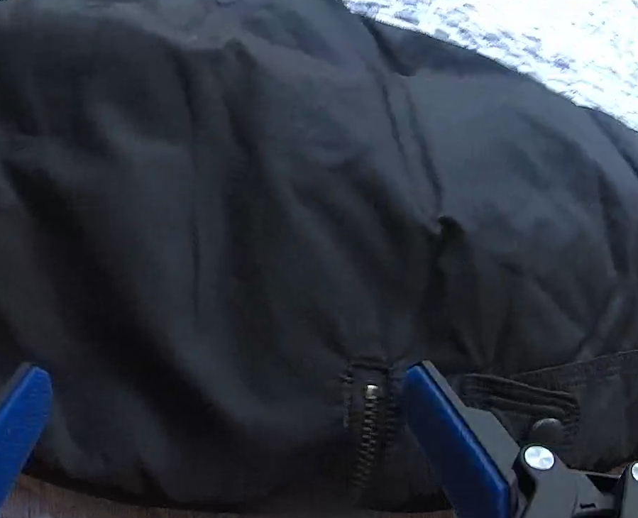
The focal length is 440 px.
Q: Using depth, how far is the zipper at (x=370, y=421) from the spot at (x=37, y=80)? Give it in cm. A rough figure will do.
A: approximately 18 cm
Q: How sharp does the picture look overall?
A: It looks rather soft, with fine detail slightly blurred.
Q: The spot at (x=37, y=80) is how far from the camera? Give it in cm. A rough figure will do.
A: approximately 14 cm
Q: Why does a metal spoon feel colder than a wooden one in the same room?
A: Metal conducts heat away from your hand faster than wood does, so it feels colder even at the same temperature.
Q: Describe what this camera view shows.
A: A dark, wrinkled piece of clothing with a metal zipper and a buttoned tab fills most of the view. Two blue-tipped gripper fingers reach in from the bottom, and a bright, textured pale surface shows at the top right. A strip of brown surface is visible along the bottom edge.
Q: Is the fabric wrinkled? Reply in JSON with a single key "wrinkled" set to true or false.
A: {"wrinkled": true}
